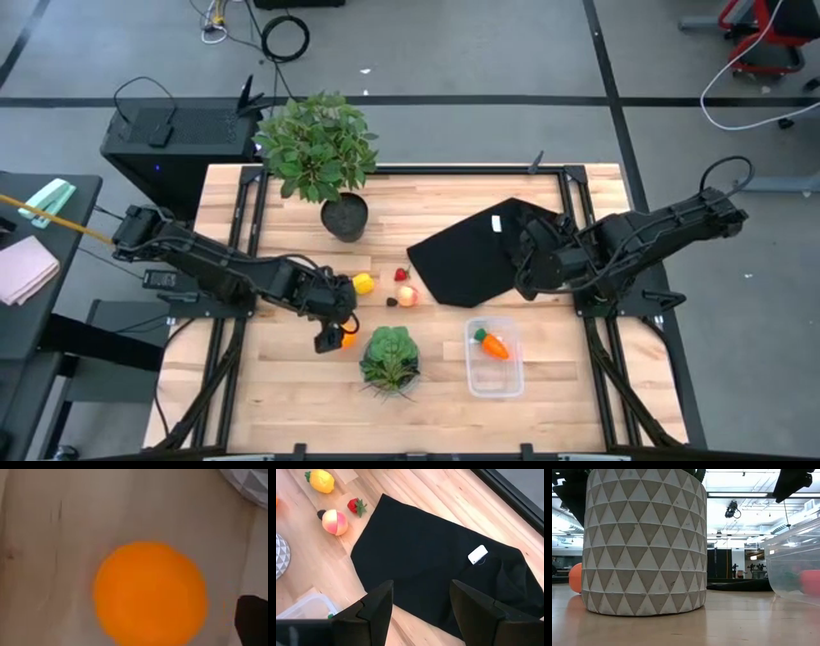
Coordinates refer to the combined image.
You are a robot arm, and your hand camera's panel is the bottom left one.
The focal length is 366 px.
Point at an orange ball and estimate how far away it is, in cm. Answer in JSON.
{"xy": [152, 597], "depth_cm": 16.0}
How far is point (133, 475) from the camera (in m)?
0.200
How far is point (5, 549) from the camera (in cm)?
19.8
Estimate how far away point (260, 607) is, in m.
0.096
